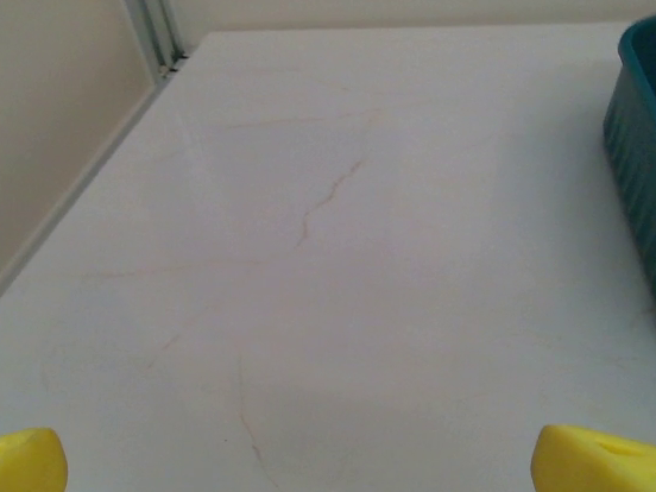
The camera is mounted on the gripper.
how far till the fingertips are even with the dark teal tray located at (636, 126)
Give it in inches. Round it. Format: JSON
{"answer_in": 8}
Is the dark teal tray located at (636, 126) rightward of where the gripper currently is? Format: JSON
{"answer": true}
